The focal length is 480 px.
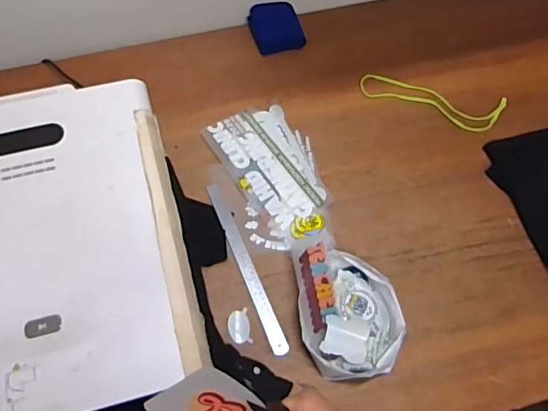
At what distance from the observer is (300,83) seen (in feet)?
3.482

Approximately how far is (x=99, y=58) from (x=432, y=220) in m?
0.797

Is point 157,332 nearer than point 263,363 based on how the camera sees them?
Yes

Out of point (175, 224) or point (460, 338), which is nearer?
point (175, 224)

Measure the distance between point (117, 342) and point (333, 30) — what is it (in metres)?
0.838

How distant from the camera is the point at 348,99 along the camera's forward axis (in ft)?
3.442

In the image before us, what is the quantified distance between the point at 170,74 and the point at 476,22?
0.755 meters

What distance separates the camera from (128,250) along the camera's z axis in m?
0.686

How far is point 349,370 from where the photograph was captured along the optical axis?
2.596 ft

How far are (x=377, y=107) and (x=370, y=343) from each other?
49.7 centimetres

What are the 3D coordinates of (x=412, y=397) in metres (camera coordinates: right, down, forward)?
(0.220, 0.309, 0.811)

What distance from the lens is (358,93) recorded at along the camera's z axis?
3.479 ft

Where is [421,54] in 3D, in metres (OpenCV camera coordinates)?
(0.334, -0.347, 1.120)

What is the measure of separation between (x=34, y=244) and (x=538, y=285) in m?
0.861

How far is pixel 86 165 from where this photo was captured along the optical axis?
0.729 meters

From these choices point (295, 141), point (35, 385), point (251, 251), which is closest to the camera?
point (35, 385)

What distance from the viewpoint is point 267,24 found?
1077 millimetres

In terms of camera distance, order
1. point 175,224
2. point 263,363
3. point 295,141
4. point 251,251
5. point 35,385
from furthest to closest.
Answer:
point 295,141 > point 251,251 > point 263,363 > point 175,224 > point 35,385

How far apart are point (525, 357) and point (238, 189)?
1.877 feet

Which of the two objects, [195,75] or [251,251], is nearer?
[251,251]

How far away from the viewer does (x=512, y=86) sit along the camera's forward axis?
1114mm

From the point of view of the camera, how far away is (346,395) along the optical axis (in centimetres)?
81.6

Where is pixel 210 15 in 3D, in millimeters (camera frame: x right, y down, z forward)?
(-147, -442, 1094)
